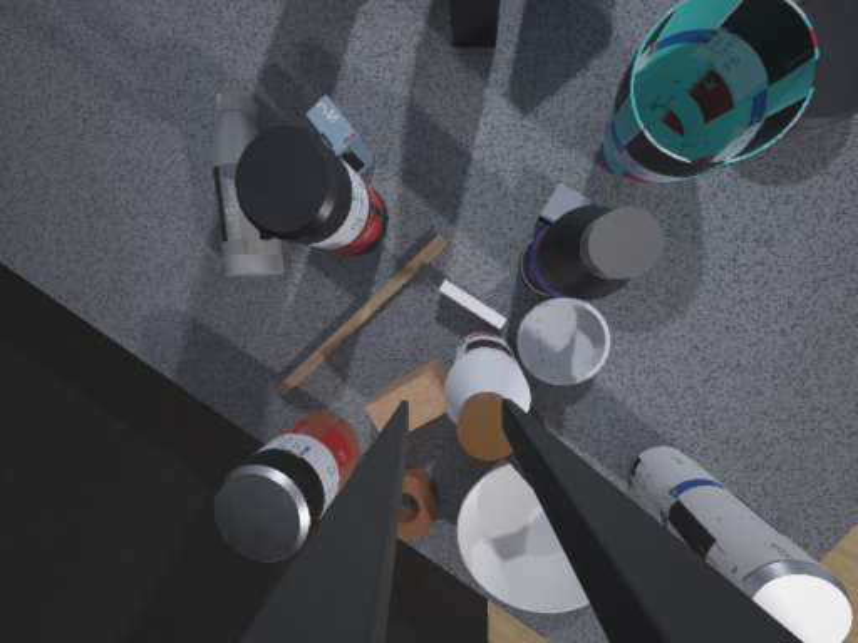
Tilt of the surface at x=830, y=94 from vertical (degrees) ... 90
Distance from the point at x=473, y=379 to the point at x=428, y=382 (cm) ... 9.1
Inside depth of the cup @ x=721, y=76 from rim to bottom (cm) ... 8.9
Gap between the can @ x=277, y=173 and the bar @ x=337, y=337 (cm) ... 3.2
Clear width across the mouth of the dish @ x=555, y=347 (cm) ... 6.7
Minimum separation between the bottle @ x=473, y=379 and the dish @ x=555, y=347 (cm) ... 0.5
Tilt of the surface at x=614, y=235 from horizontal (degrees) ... 0
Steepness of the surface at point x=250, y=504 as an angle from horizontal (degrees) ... 0
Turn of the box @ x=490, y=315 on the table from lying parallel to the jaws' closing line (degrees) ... 33
